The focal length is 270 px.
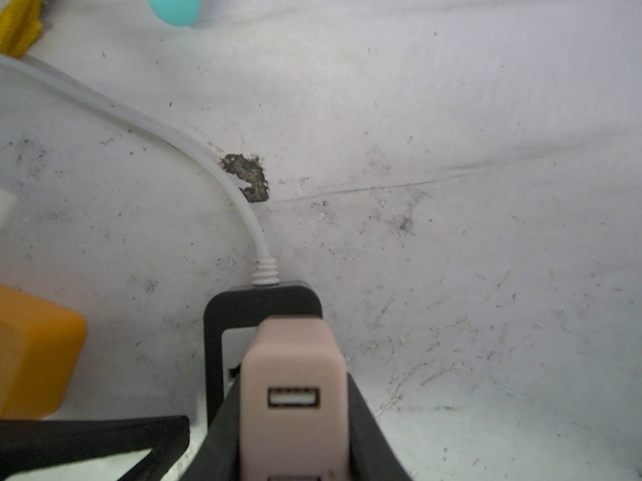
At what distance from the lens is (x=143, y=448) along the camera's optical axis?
4.06 inches

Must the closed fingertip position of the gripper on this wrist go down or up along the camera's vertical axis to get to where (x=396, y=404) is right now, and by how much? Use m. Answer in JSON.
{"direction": "down", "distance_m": 0.028}

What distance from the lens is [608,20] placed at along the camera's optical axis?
0.589 feet

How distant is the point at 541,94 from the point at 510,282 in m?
0.103

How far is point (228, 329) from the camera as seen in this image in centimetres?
10.7

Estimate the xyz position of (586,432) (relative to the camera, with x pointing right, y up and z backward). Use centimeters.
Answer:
(12.9, -8.8, -15.3)

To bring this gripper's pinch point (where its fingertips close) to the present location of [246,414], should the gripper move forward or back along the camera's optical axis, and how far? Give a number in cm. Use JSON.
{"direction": "back", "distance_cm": 3.2}

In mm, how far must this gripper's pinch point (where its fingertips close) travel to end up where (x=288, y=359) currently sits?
37

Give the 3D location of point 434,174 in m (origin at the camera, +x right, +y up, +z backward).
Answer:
(0.061, 0.034, -0.157)

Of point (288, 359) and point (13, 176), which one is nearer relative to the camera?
point (288, 359)

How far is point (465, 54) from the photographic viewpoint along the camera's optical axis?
0.547 ft

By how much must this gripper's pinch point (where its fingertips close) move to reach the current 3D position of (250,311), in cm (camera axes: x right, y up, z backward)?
(-1.7, 2.1, -1.4)

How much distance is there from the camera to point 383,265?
14.9 centimetres

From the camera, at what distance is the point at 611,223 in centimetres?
16.6

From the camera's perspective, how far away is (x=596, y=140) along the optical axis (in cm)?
17.0

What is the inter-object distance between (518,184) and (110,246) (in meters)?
0.223

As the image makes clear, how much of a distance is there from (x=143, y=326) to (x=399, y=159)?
0.523ft

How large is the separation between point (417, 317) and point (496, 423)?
60 mm

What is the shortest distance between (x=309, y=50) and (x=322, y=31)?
14 mm

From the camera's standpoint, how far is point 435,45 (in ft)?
0.542

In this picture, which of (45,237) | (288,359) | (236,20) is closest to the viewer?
(288,359)

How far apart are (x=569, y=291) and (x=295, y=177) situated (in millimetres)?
155

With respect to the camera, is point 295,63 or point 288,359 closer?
point 288,359

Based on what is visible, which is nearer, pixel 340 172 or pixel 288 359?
pixel 288 359

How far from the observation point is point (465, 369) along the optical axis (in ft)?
0.488

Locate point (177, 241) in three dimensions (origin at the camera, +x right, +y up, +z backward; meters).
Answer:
(-0.077, 0.000, -0.137)

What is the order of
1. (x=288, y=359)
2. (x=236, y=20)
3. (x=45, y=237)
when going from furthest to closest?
1. (x=236, y=20)
2. (x=45, y=237)
3. (x=288, y=359)
